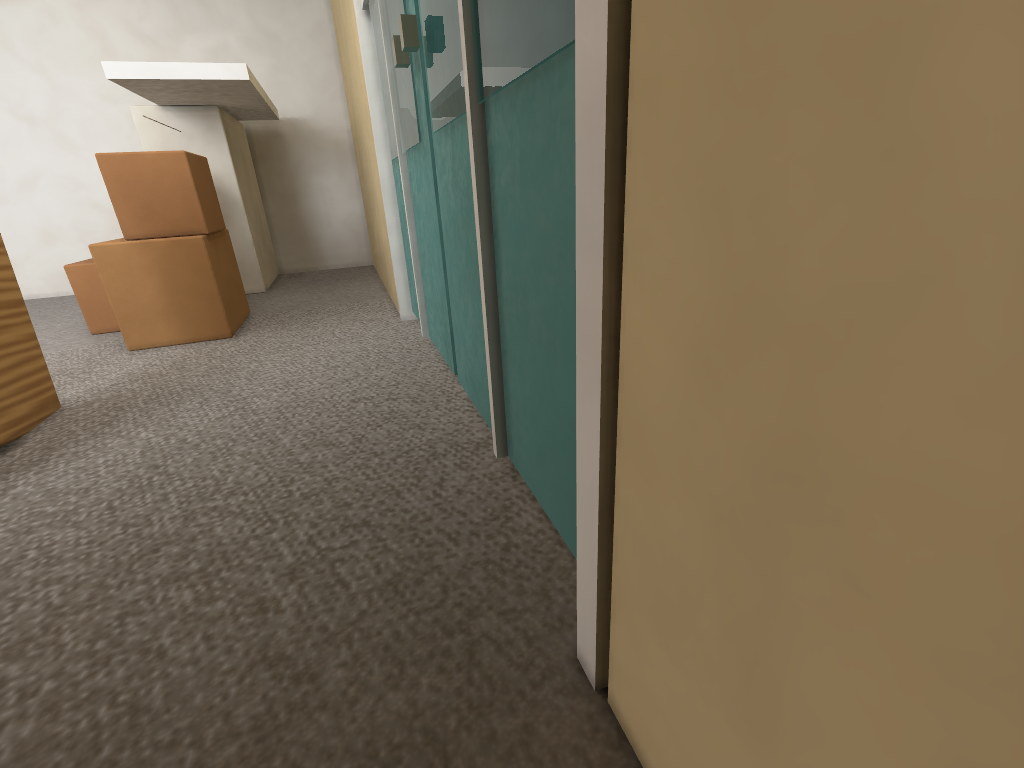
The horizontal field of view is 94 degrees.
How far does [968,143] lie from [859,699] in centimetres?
30.3

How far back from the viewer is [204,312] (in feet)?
8.40

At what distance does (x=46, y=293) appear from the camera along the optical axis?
168.15 inches

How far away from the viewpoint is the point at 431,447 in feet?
4.60

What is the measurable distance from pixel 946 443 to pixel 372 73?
2.77 m

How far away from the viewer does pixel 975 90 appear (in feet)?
0.61

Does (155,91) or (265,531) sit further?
(155,91)

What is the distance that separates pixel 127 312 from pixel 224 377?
0.90m

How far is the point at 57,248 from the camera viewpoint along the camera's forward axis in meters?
4.19

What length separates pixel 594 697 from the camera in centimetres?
69.6

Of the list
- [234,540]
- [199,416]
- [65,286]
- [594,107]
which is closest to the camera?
[594,107]

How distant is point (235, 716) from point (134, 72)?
3319 millimetres

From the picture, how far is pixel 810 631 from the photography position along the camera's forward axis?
31.3cm

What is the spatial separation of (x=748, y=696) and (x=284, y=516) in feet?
3.45

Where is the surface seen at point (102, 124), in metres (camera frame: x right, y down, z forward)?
(-3.452, -2.188, 4.001)

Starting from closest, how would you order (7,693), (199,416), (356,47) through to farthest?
(7,693), (199,416), (356,47)

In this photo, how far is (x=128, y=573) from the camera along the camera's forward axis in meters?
0.99

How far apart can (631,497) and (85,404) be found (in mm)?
2252

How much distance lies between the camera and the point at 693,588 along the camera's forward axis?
432 millimetres

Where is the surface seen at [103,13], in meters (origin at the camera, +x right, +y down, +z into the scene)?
(-3.250, -2.948, 3.776)

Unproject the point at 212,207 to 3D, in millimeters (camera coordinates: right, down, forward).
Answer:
(-1671, -985, 2648)

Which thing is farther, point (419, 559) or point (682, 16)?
point (419, 559)

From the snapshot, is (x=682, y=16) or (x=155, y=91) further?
(x=155, y=91)
